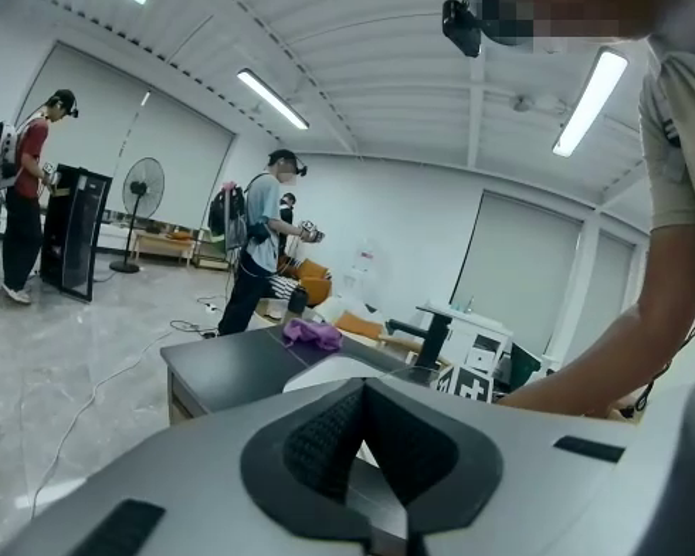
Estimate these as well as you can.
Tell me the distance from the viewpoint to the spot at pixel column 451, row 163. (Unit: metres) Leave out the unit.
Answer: 2.60
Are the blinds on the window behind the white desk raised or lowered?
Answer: The blinds there are lowered.
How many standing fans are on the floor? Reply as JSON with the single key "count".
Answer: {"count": 1}
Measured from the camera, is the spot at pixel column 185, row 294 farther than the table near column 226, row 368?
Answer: Yes
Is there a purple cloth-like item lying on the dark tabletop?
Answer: Yes, a crumpled purple item is lying on the dark tabletop.
